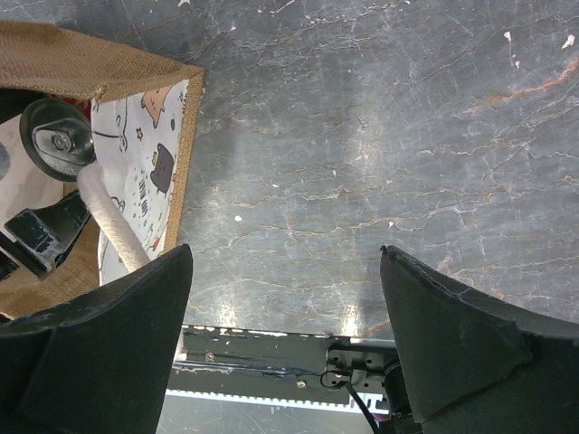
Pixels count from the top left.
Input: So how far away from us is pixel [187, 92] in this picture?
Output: 0.311m
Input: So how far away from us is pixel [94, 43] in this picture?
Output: 0.263m
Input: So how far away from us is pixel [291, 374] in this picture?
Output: 0.450m
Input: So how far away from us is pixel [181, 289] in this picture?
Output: 0.133m
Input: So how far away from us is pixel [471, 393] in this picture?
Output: 0.077m
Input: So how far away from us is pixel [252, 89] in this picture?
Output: 0.317m
